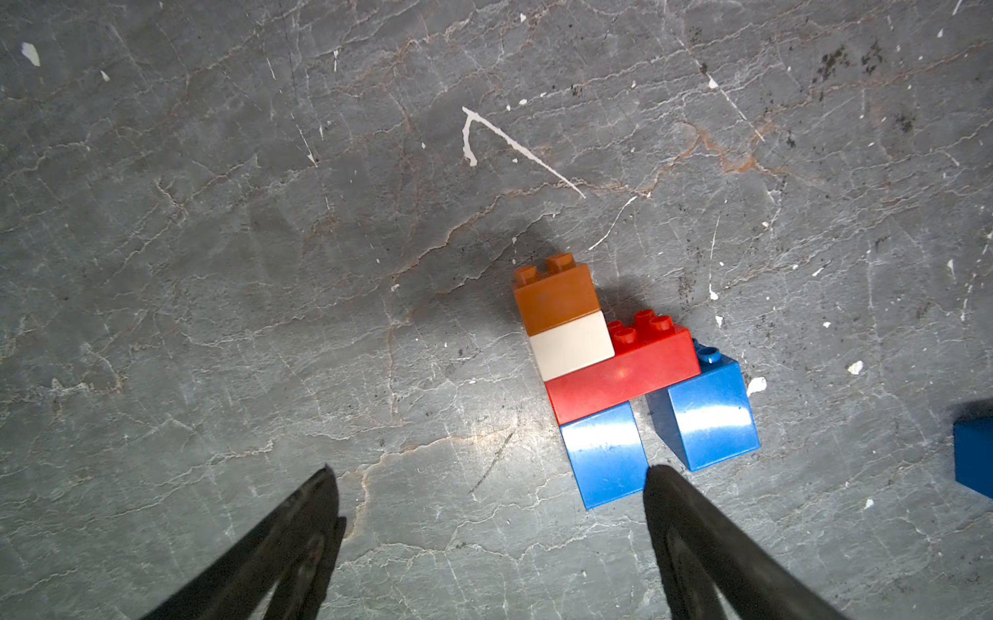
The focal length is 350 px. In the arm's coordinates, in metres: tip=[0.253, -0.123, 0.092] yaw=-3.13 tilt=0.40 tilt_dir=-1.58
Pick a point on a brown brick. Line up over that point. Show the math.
Brown brick: at (555, 292)
Where the gripper would land: (495, 393)
Gap right in the image ≈ 0.025 m
Gap up in the image ≈ 0.050 m
Image right, in the arm's axes = (cos(yaw), sin(yaw)) = (cos(-3.13), sin(-3.13)) = (-1.000, -0.012)
Image up, in the arm's axes = (-sin(yaw), cos(yaw)) = (0.012, -1.000)
Move = gap right × image right + gap up × image up = 0.025 × (-1.000, -0.012) + 0.050 × (0.012, -1.000) = (-0.024, -0.050) m
Target = tip + move = (0.253, -0.123) + (-0.024, -0.050) = (0.229, -0.173) m
Length of the move = √((-0.024)² + (-0.050)²) = 0.055 m
Already lined up (within 0.02 m)? 0.055 ≥ 0.02, so no
